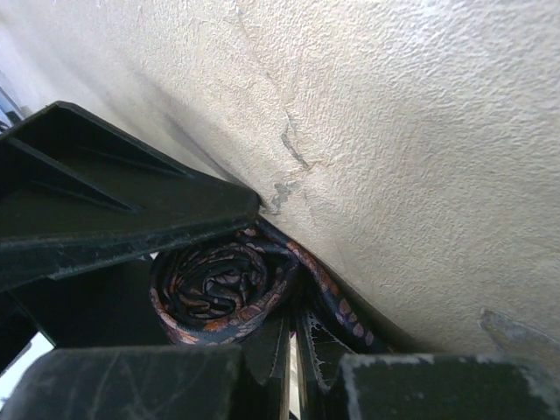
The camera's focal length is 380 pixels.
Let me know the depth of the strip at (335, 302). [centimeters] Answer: 11.7 cm.
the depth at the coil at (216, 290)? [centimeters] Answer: 12.9 cm.
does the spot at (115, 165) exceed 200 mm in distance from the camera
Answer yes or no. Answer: No.
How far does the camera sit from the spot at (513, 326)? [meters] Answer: 0.078 m.
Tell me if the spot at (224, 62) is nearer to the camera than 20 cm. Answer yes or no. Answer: Yes.
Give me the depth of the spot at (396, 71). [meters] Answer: 0.067 m.
